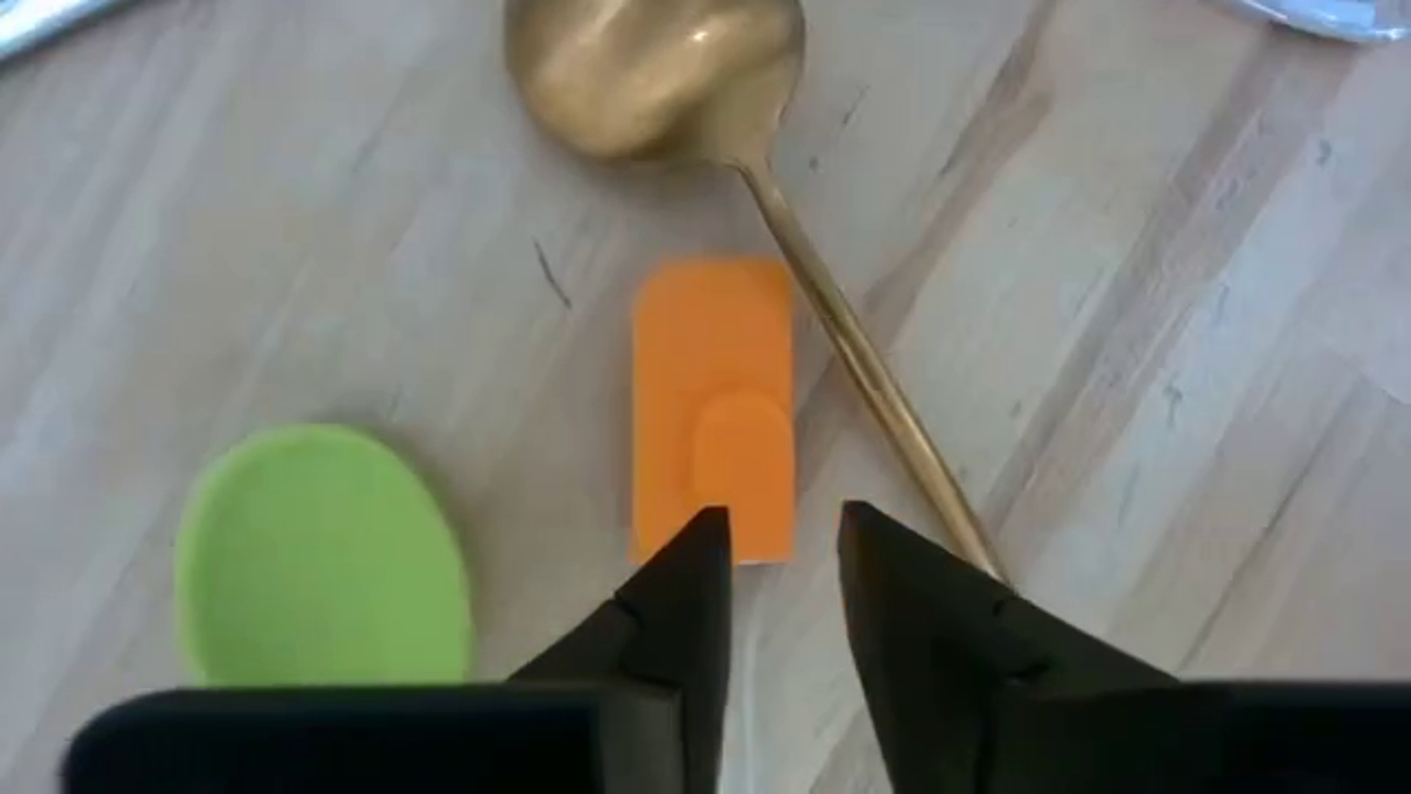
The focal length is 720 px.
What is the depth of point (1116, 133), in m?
0.152
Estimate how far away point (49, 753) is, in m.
0.126
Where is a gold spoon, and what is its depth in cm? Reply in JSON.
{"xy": [653, 78], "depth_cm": 12.6}
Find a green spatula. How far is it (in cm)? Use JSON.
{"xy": [320, 572], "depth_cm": 12.0}
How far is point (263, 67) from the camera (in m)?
0.119
